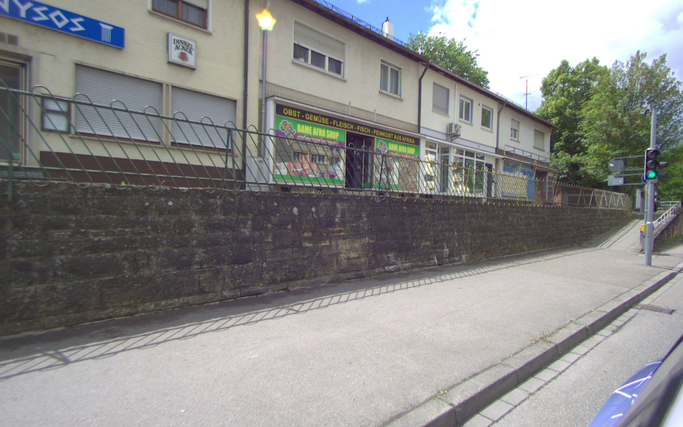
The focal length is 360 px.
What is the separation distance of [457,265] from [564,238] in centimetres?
836

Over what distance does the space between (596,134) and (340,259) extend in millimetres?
26007

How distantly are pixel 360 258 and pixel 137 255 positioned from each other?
364 centimetres

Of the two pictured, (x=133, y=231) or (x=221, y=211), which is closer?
(x=133, y=231)

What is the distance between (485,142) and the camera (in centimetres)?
2159

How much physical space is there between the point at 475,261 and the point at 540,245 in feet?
16.1

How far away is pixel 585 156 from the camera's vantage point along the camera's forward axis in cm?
3081

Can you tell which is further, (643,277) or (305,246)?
(643,277)

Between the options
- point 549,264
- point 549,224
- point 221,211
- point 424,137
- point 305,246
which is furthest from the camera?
point 424,137

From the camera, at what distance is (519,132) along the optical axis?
83.0 ft

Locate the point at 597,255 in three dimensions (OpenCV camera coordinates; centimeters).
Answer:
(802, 126, 1151)

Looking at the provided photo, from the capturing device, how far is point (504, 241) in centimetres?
1066

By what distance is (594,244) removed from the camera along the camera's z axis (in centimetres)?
1510

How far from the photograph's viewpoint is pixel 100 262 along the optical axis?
3855 mm

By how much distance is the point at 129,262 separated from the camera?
13.4 ft

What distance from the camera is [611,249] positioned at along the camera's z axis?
13616mm

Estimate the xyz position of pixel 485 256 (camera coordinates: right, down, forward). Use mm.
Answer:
(3832, 1121, 9758)

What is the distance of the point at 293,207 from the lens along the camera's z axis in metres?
5.72

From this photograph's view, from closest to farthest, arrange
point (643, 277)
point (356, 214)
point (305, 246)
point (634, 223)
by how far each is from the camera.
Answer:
point (305, 246)
point (356, 214)
point (643, 277)
point (634, 223)

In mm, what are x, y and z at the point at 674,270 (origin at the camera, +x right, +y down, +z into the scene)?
(8232, 1358, 9111)

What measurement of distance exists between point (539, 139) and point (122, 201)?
30.1 m

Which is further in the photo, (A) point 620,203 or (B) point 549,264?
(A) point 620,203

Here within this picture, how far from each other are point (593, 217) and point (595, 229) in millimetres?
591
